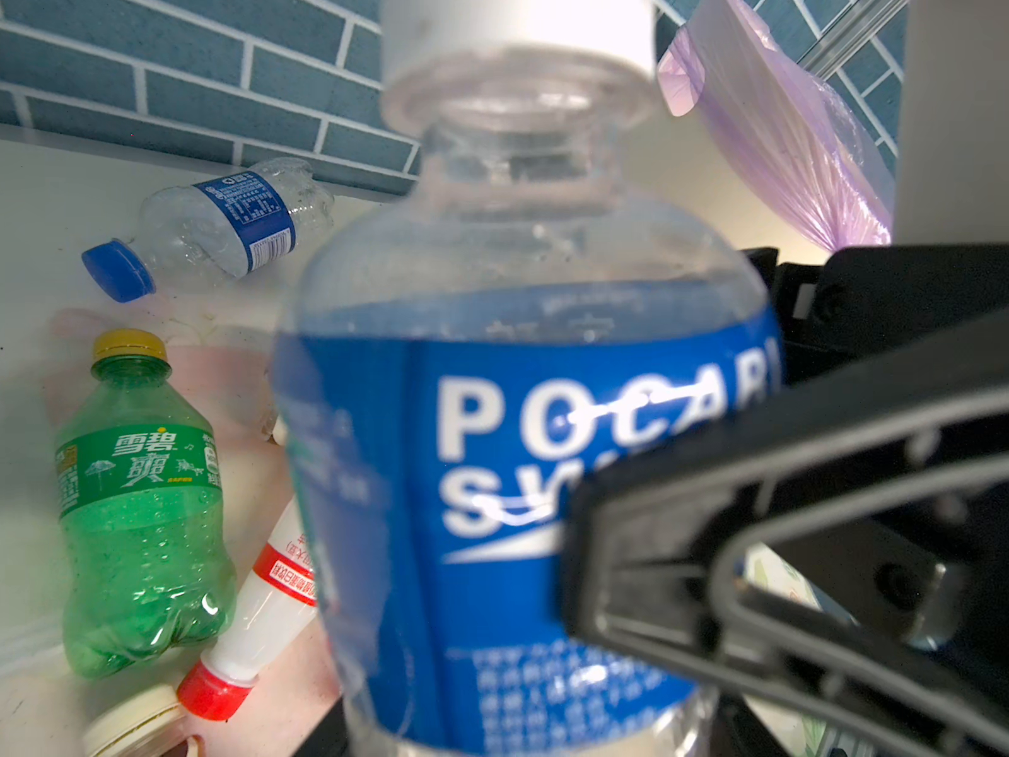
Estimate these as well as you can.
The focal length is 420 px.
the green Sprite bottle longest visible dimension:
16 cm
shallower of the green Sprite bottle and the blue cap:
the green Sprite bottle
